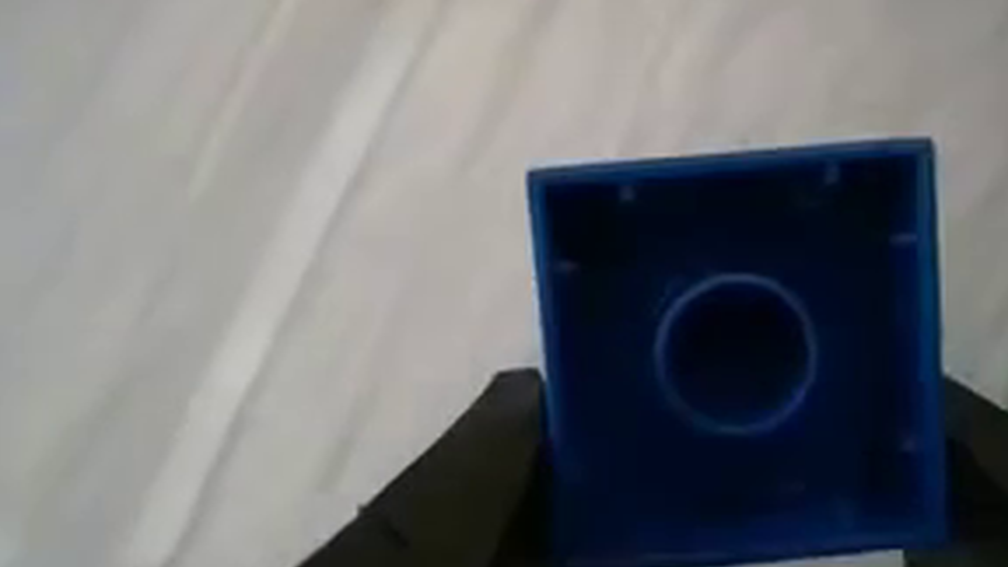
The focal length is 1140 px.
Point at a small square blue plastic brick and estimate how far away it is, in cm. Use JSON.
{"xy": [733, 267], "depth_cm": 9.0}
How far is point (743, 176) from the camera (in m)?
0.086
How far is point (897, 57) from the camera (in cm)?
20.9
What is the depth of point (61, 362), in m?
0.183
